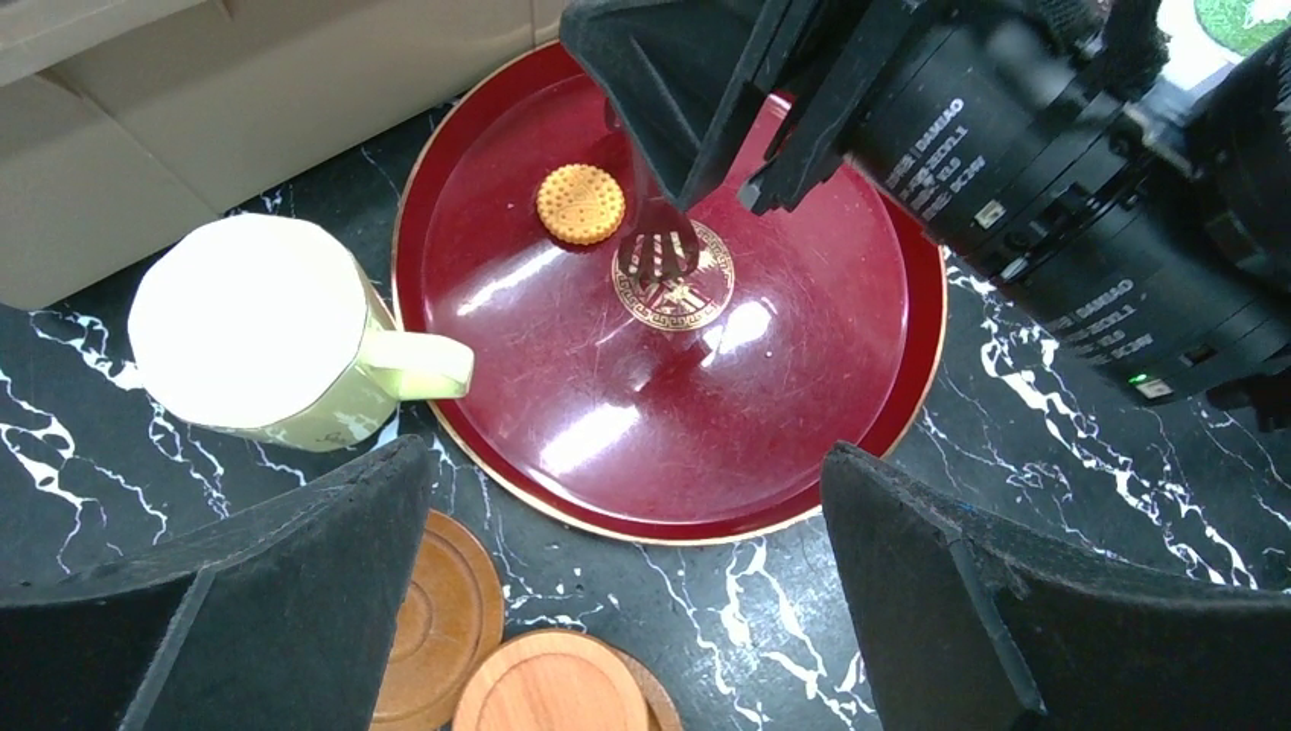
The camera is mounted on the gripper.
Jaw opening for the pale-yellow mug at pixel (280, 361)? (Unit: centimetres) Around 7 cm
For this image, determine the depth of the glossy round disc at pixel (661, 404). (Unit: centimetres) Around 36 cm
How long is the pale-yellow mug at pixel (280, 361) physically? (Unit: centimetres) Around 11 cm
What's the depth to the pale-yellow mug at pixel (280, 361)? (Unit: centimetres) Around 24 cm
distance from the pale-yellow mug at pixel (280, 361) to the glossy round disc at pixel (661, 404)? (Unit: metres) Around 0.19 m
